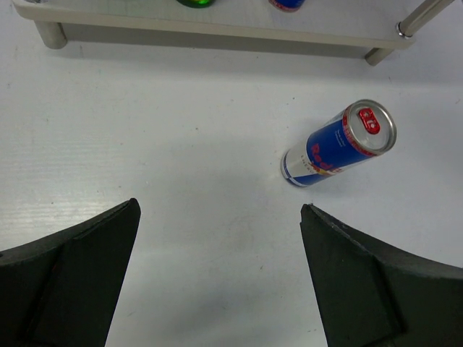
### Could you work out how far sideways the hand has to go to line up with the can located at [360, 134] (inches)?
5 inches to the right

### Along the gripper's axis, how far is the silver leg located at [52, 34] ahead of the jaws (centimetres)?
22 centimetres

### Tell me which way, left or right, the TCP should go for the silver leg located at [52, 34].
Left

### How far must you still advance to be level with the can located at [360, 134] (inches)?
4 inches

